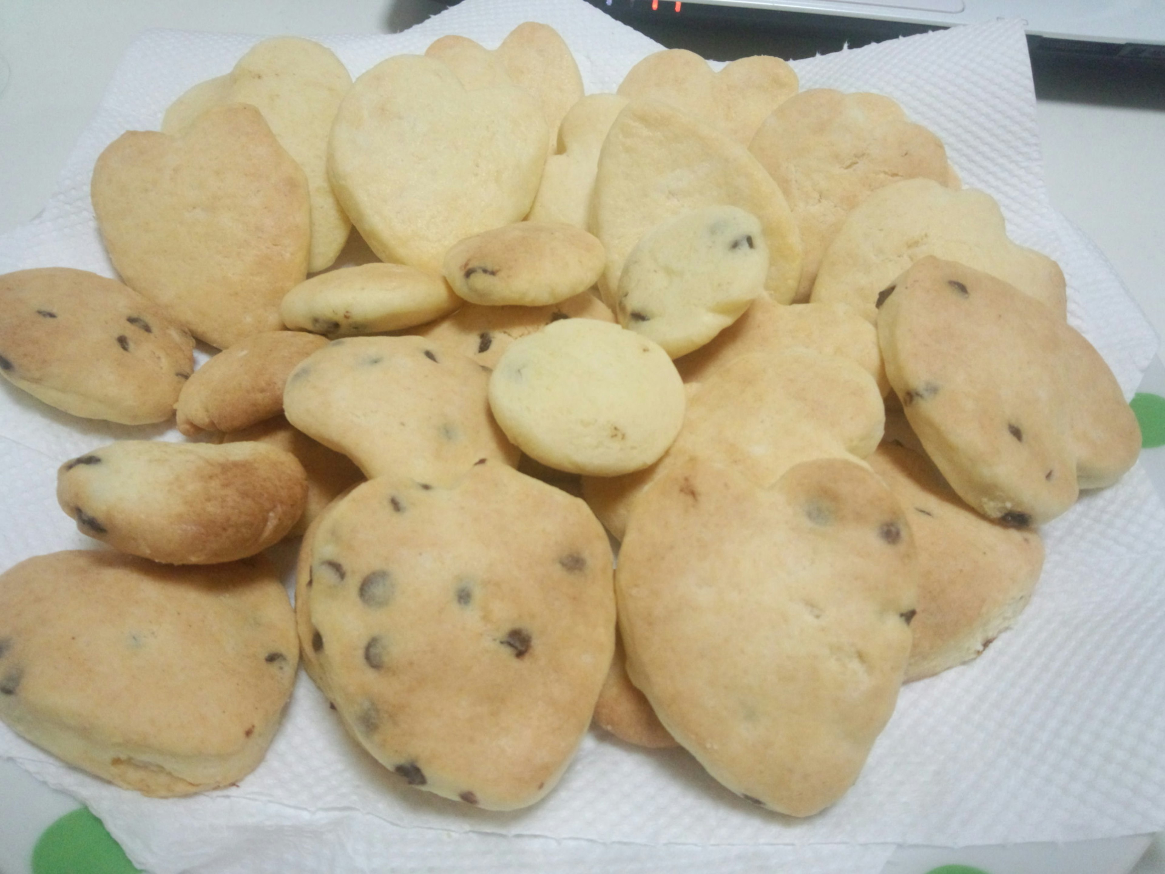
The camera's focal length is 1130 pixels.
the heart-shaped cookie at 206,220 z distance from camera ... 256 millimeters
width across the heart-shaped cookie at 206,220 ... 53 millimeters
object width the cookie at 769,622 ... 51 millimeters
